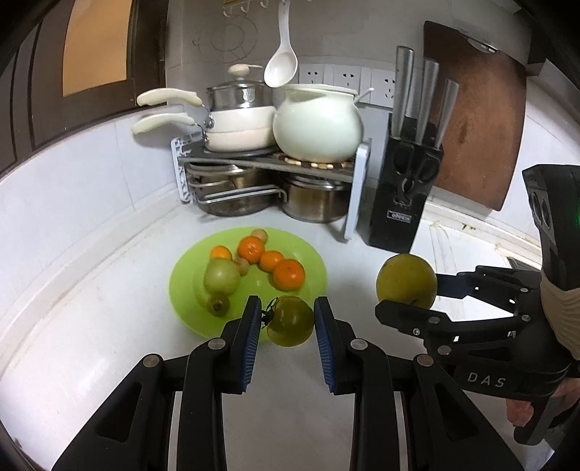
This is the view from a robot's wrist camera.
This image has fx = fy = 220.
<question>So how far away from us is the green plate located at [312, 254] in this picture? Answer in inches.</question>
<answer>13.3 inches</answer>
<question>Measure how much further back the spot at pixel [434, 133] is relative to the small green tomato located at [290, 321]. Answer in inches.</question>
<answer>4.5 inches</answer>
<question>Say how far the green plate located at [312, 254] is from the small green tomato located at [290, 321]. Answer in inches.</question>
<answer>9.0 inches</answer>
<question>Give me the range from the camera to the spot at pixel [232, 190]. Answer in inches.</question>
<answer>15.7 inches</answer>
